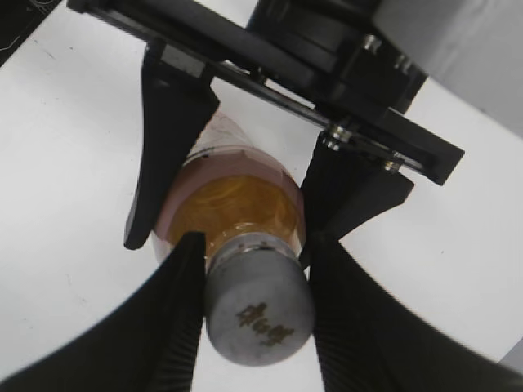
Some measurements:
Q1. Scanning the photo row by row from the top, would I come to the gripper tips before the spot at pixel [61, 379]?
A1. yes

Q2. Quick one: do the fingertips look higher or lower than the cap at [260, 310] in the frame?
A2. higher

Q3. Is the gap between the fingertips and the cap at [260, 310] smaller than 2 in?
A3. yes

